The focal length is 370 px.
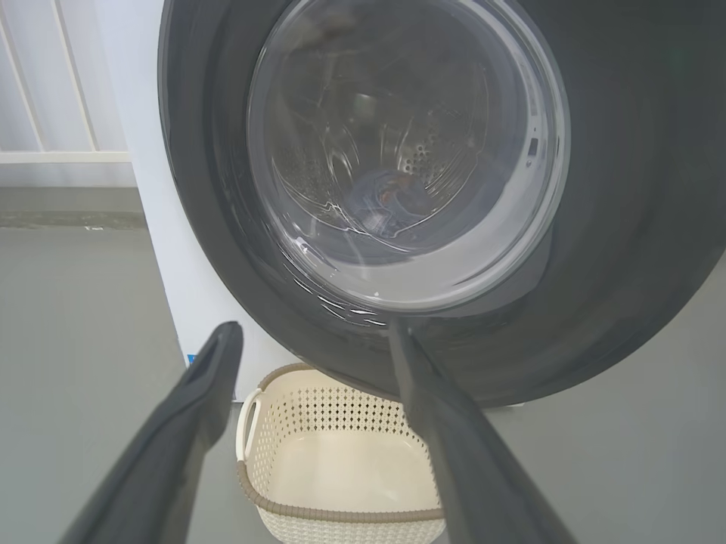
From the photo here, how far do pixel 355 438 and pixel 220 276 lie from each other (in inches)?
13.38

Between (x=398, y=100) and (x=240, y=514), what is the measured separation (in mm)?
556

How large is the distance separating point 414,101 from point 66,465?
68.8 centimetres

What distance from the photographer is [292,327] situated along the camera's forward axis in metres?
0.422

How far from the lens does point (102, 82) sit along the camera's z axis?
32.69 inches

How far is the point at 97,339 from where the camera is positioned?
68.2 centimetres

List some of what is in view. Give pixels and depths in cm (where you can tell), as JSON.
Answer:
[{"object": "small cream-white perforated plastic basket", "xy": [342, 521], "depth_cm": 35.3}, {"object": "large round washing machine door", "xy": [637, 189]}]

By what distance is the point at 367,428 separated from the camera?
0.583 meters

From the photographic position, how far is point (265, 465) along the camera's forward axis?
48.1 cm

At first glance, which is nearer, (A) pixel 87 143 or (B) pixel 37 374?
(B) pixel 37 374

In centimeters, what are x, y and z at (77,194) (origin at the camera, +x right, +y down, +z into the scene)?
(-86.9, -23.6, 101.8)

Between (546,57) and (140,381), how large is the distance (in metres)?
0.744

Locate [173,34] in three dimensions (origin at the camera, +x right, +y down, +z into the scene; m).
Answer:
(-0.166, -0.210, 0.297)

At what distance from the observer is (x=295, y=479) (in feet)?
1.710

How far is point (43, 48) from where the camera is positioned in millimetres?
790

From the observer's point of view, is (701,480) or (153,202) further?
(701,480)

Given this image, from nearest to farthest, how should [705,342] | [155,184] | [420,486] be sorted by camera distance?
1. [155,184]
2. [420,486]
3. [705,342]

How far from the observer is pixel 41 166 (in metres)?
0.975
